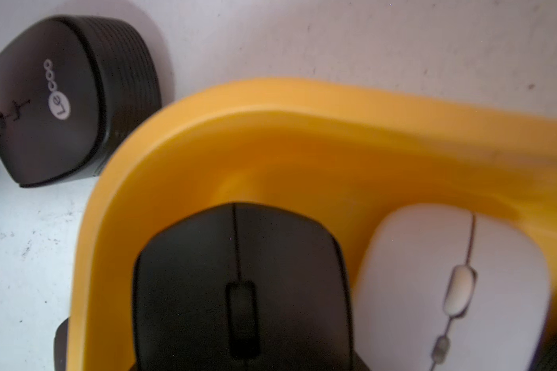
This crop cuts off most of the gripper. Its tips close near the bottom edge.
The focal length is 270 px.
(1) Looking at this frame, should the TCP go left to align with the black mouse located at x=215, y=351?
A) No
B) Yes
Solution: B
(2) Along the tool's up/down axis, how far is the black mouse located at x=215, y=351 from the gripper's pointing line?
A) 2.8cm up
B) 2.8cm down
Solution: A
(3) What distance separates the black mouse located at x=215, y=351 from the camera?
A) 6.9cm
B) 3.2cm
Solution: A
